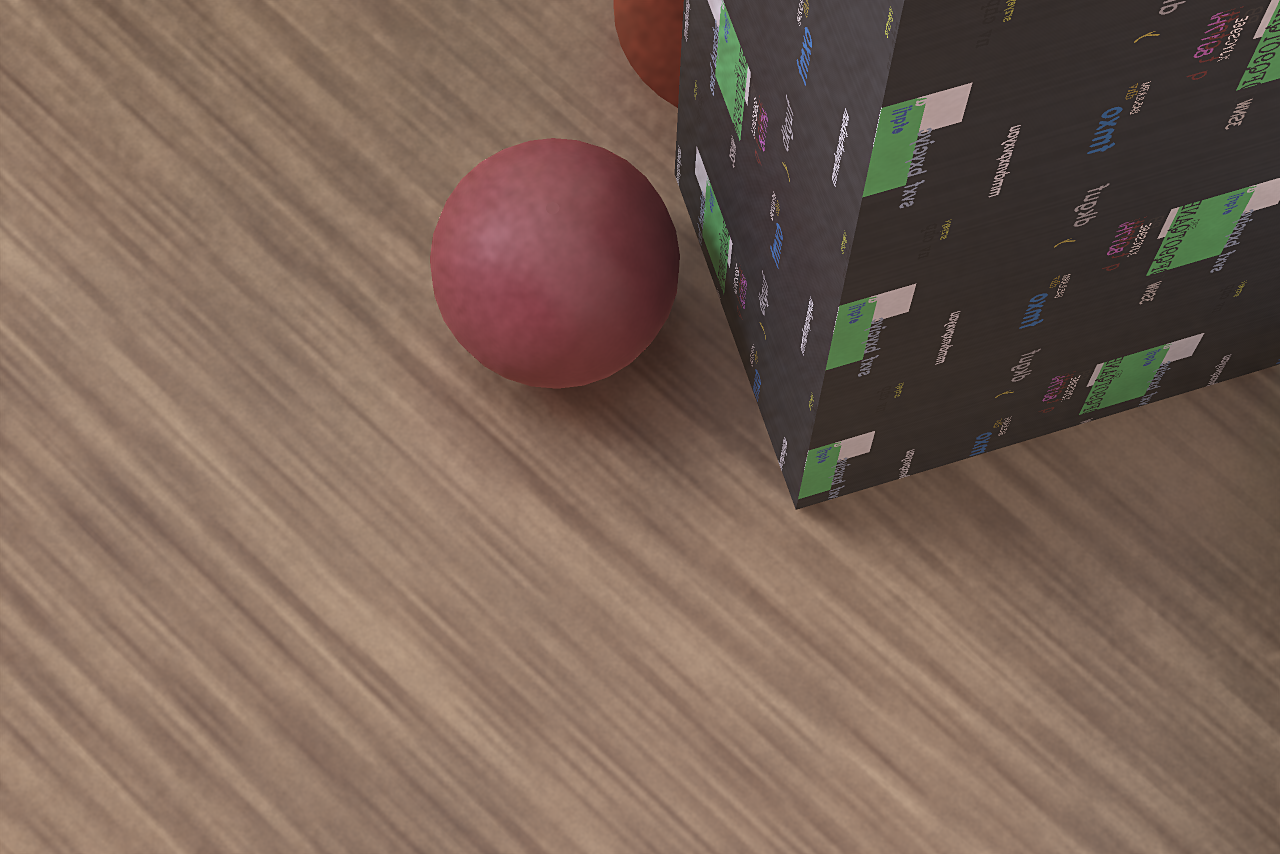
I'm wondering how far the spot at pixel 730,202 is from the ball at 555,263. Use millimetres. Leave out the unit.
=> 29
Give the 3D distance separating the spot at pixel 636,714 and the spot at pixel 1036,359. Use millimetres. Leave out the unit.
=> 84
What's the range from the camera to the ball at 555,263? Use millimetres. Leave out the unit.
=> 376
